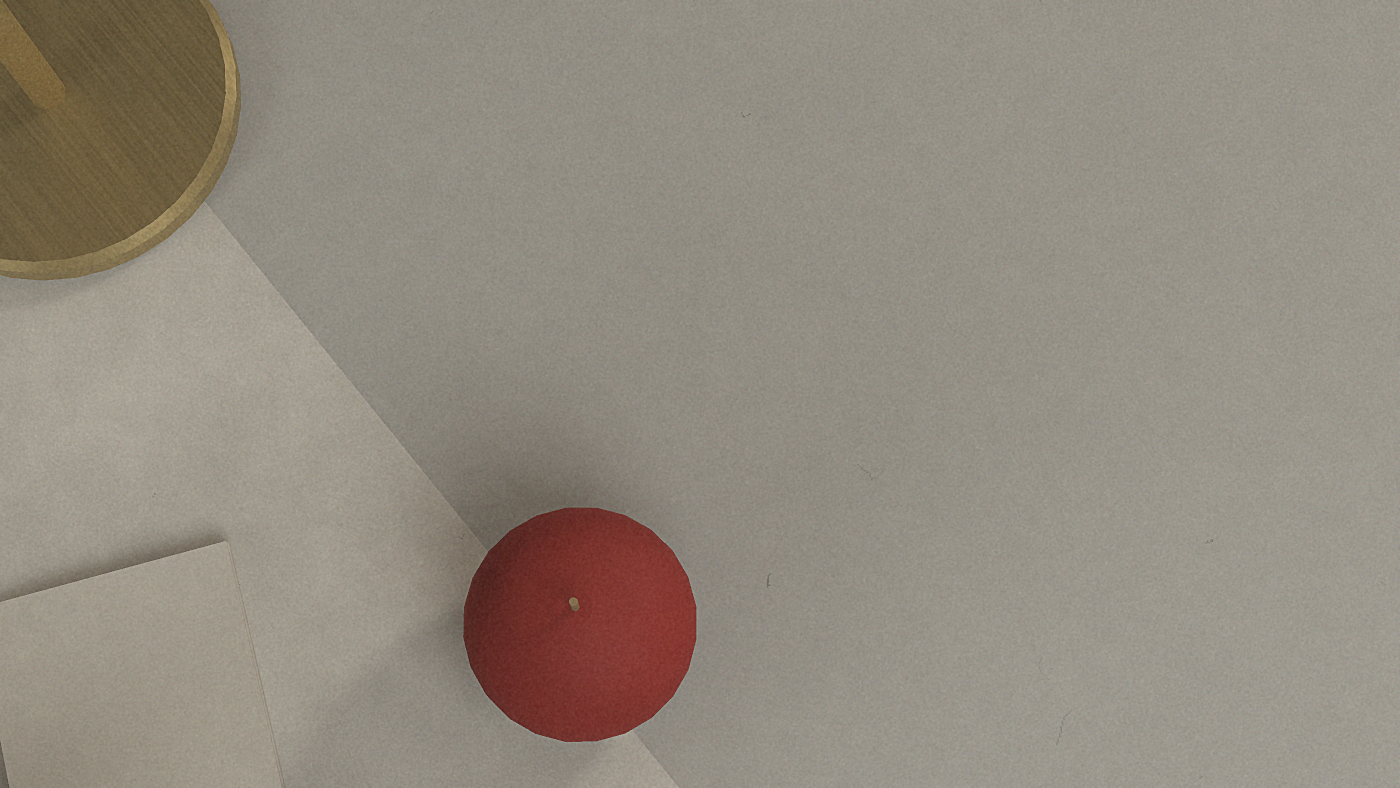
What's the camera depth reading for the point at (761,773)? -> About 67.2 centimeters.
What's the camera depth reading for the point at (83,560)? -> About 68.8 centimeters.
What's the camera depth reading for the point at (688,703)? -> About 67.8 centimeters.
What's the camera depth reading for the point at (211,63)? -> About 71.8 centimeters.
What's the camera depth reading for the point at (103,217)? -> About 70.4 centimeters.
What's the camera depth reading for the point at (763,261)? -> About 71.6 centimeters.
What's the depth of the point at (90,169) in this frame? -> About 70.8 centimeters.
